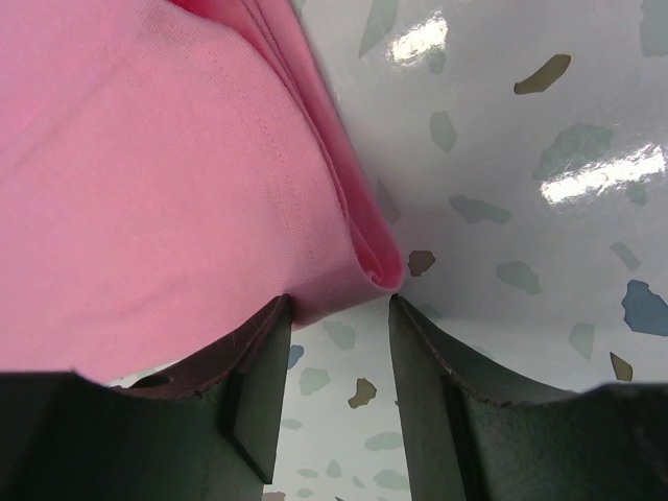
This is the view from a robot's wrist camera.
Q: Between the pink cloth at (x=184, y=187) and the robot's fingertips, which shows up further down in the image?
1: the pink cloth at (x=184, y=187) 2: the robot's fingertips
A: 2
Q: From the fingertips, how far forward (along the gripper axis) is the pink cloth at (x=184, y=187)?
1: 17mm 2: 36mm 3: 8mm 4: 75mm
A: 2
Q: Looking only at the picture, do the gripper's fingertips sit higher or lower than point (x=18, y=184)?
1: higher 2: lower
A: 2
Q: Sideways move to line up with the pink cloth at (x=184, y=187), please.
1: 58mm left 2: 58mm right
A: 1
